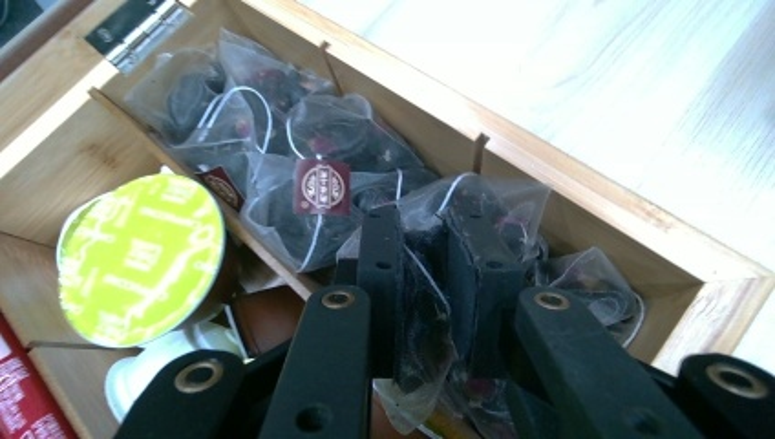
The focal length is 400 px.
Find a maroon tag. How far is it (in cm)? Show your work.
Pixel: (320, 178)
Edges: (295, 187), (348, 187)
Size in pixels = 348 - 295 = 53 px
Actual size ≈ 1.9 cm
Depth = focal length * actual size / size in pixels = 400 * 1.9 / 53 = 14.3 cm
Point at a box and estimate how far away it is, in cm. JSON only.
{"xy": [75, 147], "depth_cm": 16.7}
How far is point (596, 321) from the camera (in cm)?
6.6
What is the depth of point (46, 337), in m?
0.132
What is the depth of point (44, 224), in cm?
17.3
